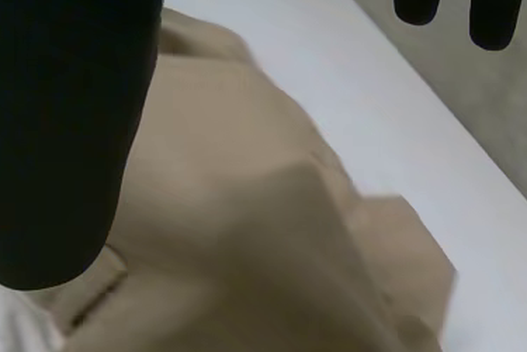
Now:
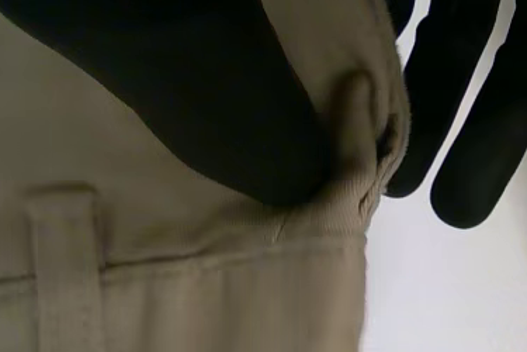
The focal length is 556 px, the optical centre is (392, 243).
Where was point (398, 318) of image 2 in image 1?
[483, 336]
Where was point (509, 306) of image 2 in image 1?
out of view
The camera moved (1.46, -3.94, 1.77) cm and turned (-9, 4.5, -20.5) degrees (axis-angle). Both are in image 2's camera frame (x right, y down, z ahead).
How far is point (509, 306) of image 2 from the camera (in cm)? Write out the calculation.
In image 1: out of view, so can't triangulate
Estimated depth ≈ 59.8 cm
